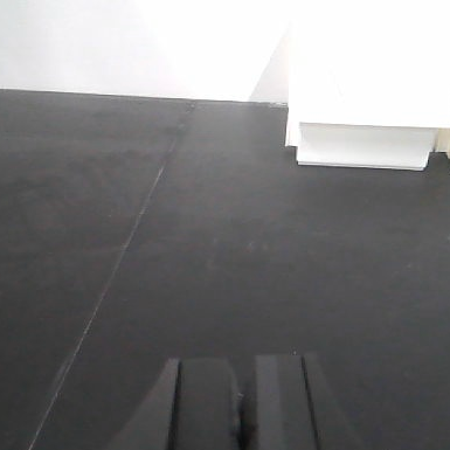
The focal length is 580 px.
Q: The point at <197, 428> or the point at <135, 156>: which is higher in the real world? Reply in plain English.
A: The point at <197, 428> is higher.
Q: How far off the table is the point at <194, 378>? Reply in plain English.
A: It's 164 mm up.
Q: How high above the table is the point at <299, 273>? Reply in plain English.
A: Its height is 0 mm.
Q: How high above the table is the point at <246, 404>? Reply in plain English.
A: Its height is 165 mm.
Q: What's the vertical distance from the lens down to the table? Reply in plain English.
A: The camera is at 239 mm.
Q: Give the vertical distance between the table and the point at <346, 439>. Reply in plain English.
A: It's 168 mm up.
